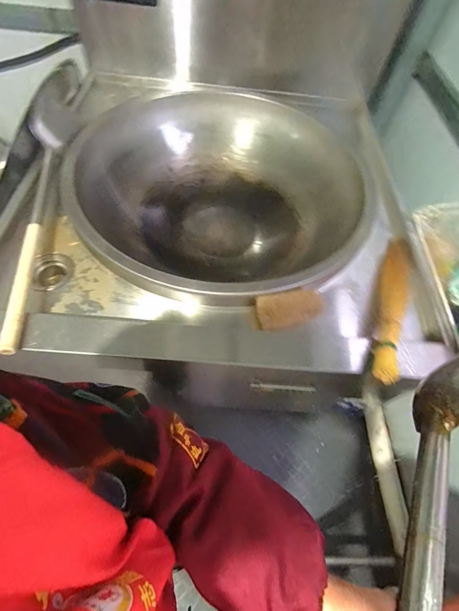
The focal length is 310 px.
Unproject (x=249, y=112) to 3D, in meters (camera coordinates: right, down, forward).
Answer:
(0.071, -0.698, 1.112)

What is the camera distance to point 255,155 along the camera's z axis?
1146 millimetres

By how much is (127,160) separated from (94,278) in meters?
0.560

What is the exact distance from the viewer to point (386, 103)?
4.219 ft

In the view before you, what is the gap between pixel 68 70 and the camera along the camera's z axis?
102.6 cm

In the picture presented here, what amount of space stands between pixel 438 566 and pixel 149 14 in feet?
4.862

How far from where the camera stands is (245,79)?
1.163 metres

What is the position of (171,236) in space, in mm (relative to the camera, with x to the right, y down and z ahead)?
(-191, -227, 1014)

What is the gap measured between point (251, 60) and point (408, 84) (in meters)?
0.641

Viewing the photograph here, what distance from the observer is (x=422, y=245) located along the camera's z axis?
815mm

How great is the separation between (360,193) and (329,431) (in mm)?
917

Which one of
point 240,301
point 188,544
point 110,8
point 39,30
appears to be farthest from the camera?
point 39,30

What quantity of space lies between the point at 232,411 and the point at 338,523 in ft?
1.992

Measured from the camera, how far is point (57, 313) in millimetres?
671

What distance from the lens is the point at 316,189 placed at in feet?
3.328

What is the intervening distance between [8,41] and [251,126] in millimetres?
957

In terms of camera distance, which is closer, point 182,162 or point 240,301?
point 240,301

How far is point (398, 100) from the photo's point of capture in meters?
1.259

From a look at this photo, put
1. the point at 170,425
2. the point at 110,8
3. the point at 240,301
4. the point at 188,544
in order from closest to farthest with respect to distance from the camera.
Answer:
the point at 188,544 < the point at 170,425 < the point at 240,301 < the point at 110,8

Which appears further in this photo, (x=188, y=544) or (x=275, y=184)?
(x=275, y=184)

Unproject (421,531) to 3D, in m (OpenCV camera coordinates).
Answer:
(0.195, 0.231, 0.314)

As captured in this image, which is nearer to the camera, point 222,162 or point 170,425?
point 170,425

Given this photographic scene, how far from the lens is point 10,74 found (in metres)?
1.273
